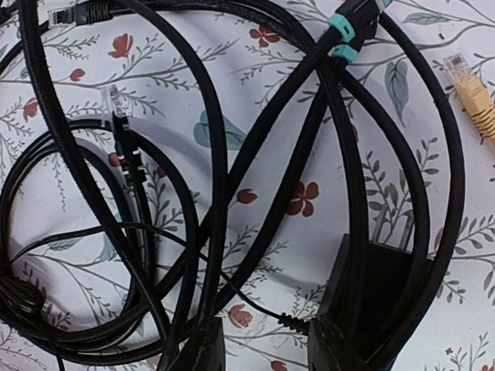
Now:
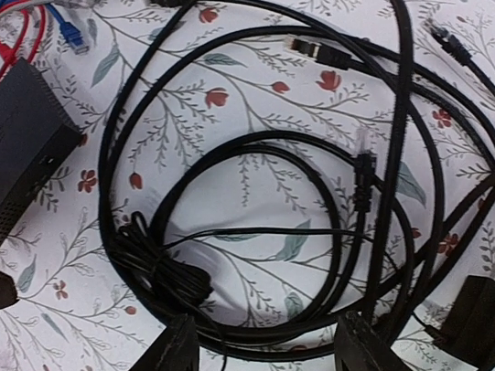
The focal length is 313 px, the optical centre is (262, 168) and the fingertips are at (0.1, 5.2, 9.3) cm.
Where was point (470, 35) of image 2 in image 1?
out of view
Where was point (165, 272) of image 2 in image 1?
[1, 290]
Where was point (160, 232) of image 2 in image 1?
[3, 250]
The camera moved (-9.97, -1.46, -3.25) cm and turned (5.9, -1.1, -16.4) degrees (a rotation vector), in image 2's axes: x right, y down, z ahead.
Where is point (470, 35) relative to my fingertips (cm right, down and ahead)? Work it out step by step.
Match in image 1: out of view, so can't triangulate
Depth by eye ≈ 19.9 cm
Right of the camera ≈ 16.9 cm
Down from the camera ≈ -10.8 cm
Offset = (right, down, depth) - fingertips = (16.9, -10.8, 19.9) - (0.1, 5.2, 9.3) = (16.8, -16.0, 10.6) cm
Would closing now pinch that exact spot? no
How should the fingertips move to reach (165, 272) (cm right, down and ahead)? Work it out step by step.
Match in image 1: (1, 290)
Lens distortion: too large to triangulate
Depth by eye ≈ 15.3 cm
Right of the camera ≈ -5.1 cm
Down from the camera ≈ 5.5 cm
Offset = (right, down, depth) - fingertips = (-5.1, 5.5, 15.3) - (0.1, 5.2, 9.3) = (-5.2, 0.3, 6.0) cm
Would closing now pinch that exact spot? no
